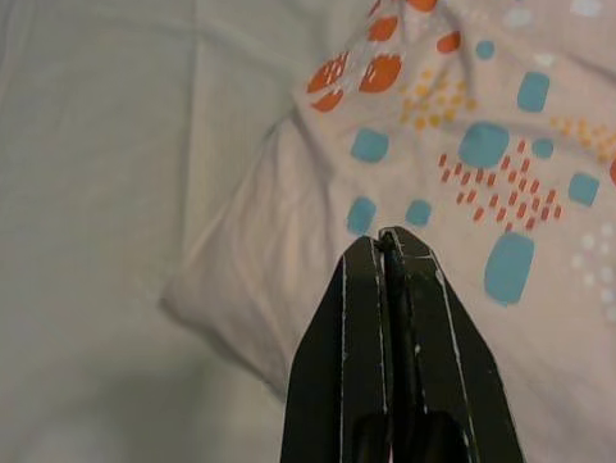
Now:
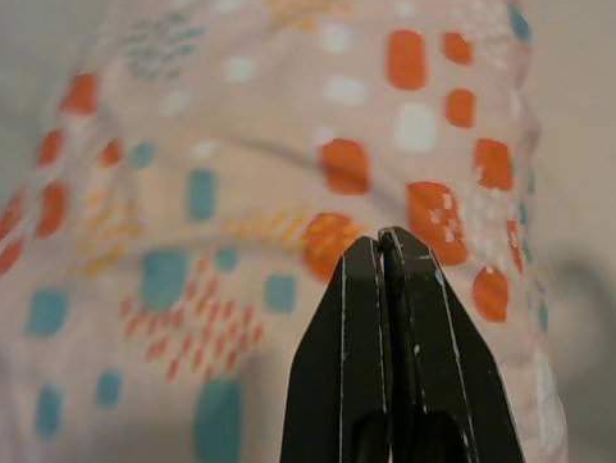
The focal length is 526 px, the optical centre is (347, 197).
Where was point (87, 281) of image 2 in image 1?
[412, 132]
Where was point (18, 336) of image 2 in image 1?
[341, 157]
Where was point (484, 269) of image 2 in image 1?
out of view
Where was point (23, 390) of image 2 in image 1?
[339, 197]
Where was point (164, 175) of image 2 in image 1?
[501, 69]
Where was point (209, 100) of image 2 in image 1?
[553, 22]
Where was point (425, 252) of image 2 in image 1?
on the gripper
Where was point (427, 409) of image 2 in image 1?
on the gripper
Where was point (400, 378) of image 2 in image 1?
on the gripper
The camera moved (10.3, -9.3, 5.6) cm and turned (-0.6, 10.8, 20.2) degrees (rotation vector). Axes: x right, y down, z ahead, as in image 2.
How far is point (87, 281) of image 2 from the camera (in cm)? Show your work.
Same point in image 1: (412, 132)
Lens distortion: small
Without the rotation = (412, 132) rotated by (0.6, -10.8, -20.2) degrees = (287, 125)
Parallax in x = 287 - 87 = 200 px
Pixels from centre = 287 - 347 = -60 px
Depth = (focal length * move right - pixels from centre * move ahead) / parallax = (526 * 10.3 - (-60) * 5.6) / 200 = (5417.8 - (-336)) / 200 = 5753.8 / 200 = 28.8 cm
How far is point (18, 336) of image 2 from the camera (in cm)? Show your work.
Same point in image 1: (341, 157)
Lens distortion: small
Without the rotation = (341, 157) rotated by (0.6, -10.8, -20.2) degrees = (228, 173)
Parallax in x = 228 - 18 = 210 px
Pixels from centre = 228 - 347 = -119 px
Depth = (focal length * move right - pixels from centre * move ahead) / parallax = (526 * 10.3 - (-119) * 5.6) / 210 = (5417.8 - (-666.4)) / 210 = 6084.2 / 210 = 29.0 cm
